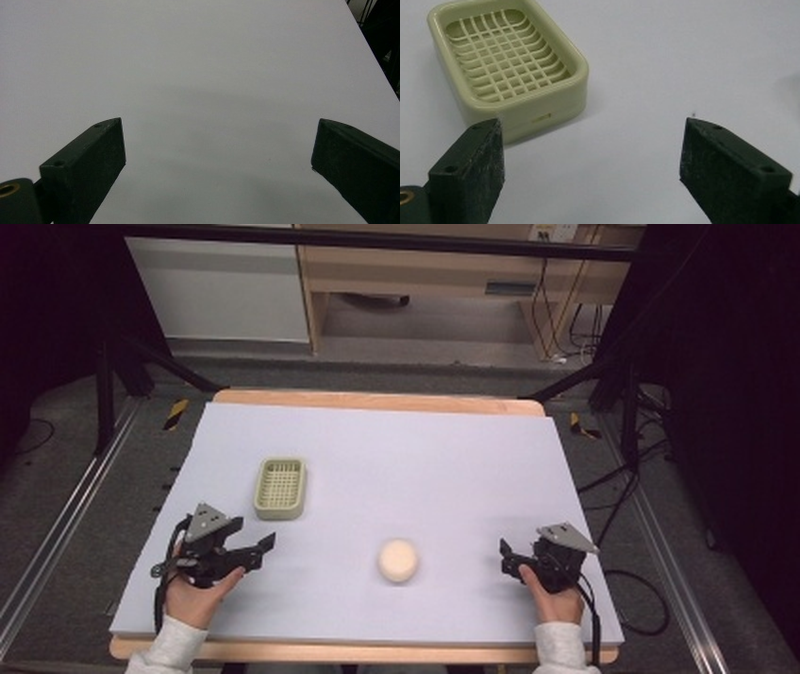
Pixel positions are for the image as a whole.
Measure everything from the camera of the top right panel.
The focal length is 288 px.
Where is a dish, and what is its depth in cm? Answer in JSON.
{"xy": [507, 62], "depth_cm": 20.9}
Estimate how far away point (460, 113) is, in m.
0.197
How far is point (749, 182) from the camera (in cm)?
7.0
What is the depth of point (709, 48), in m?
0.262
